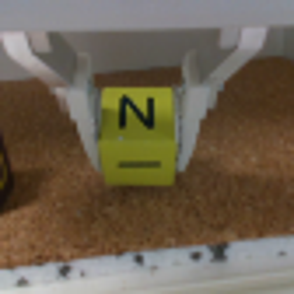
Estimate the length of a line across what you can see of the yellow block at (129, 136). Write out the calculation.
True span ≈ 3.1 cm
Endpoints: (103, 136), (173, 136)
Apparent span = 173 − 103 = 70 px
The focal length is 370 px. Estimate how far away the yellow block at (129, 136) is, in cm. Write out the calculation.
Distance = focal length × true span ÷ apparent span = 370 × 3.1 ÷ 70 = 16.4 cm
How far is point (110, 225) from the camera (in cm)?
15.9
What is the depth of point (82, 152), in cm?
22.3
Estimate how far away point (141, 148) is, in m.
0.166
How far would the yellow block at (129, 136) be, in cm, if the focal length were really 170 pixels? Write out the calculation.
Distance = focal length × true span ÷ apparent span = 170 × 3.1 ÷ 70 = 7.5 cm
